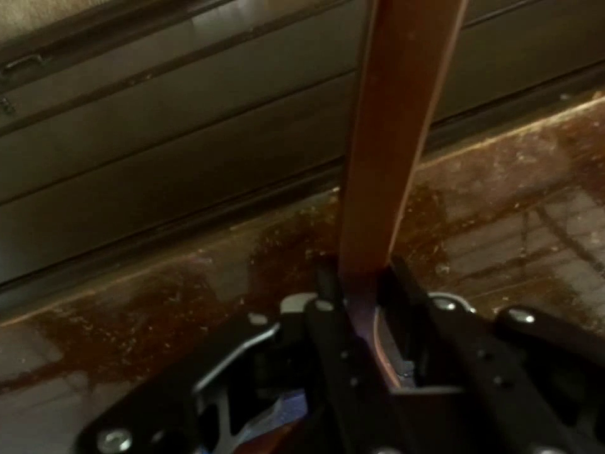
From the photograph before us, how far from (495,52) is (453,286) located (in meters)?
0.13

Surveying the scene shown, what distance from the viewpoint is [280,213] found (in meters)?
0.18

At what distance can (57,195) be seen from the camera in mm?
283

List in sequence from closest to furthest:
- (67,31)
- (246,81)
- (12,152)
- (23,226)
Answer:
1. (23,226)
2. (246,81)
3. (12,152)
4. (67,31)

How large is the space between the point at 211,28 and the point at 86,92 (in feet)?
0.53

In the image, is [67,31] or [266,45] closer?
[266,45]

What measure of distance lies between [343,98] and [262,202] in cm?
10.8

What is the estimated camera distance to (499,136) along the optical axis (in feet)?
0.62

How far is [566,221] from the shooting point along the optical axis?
0.23m

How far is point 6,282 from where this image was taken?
0.695 ft

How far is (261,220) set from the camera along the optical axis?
0.606 feet

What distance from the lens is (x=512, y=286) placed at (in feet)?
0.80

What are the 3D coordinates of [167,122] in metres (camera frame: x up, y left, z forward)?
(0.077, 0.099, 0.332)

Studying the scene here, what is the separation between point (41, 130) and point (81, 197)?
0.626ft

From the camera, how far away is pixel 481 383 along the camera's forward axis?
91mm

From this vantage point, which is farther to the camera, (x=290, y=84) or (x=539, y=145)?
(x=290, y=84)

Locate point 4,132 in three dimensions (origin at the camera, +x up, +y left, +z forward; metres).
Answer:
(0.092, 0.291, 0.437)
